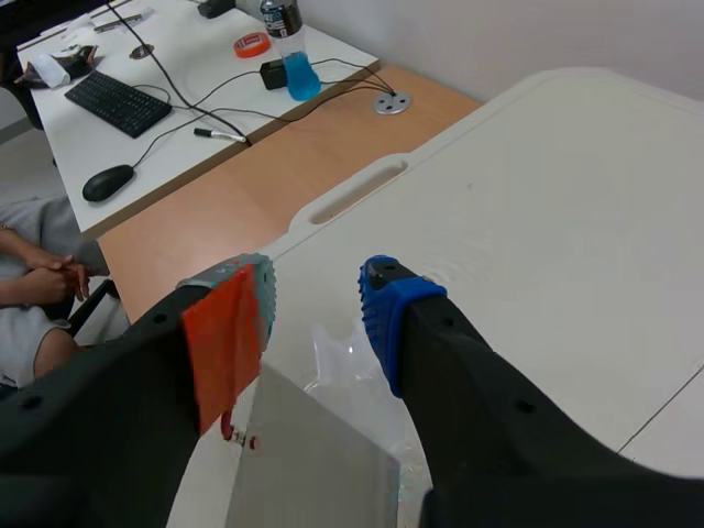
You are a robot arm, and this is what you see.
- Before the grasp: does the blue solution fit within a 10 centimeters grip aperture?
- Yes
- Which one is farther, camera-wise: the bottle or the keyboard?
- I think the keyboard.
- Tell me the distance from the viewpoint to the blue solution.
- Estimated at 87.6 centimeters.
